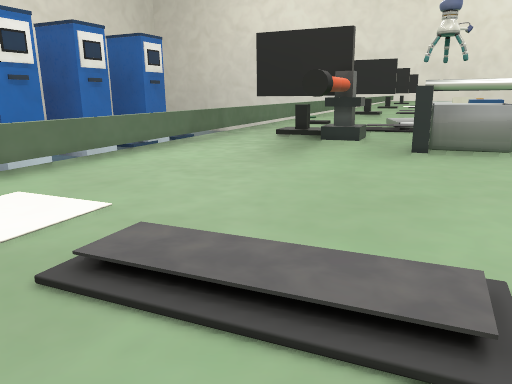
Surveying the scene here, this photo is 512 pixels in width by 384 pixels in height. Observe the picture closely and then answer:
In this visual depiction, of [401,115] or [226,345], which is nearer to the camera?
[226,345]

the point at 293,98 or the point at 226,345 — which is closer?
the point at 226,345

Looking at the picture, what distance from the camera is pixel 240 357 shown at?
0.796 ft

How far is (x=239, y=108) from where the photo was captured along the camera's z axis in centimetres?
179.0

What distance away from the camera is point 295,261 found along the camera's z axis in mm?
322

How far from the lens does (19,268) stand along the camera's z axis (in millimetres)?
372

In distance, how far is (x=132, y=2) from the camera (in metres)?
10.051

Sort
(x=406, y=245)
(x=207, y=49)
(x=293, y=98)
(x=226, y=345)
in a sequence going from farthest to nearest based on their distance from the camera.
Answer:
(x=207, y=49)
(x=293, y=98)
(x=406, y=245)
(x=226, y=345)

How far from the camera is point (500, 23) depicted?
25.452 feet

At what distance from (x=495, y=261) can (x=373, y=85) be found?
8.557ft

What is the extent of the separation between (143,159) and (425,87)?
0.726m

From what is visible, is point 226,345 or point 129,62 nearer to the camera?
point 226,345

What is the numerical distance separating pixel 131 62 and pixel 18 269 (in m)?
7.777

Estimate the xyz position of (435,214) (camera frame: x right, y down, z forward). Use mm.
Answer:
(232, 29, 522)

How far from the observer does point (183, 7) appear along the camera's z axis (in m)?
10.403

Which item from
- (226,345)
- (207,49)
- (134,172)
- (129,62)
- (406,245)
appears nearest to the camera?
(226,345)

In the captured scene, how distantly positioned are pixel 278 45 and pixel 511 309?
4.443 ft

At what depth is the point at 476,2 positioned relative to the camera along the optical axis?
308.67 inches

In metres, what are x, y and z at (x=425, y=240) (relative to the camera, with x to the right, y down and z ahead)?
(0.181, 0.052, 0.431)

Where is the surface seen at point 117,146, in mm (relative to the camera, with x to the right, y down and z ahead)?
(-2554, -839, 7455)

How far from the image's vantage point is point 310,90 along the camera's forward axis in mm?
1048

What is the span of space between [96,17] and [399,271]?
33.802ft

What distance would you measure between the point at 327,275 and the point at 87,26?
6.923 meters
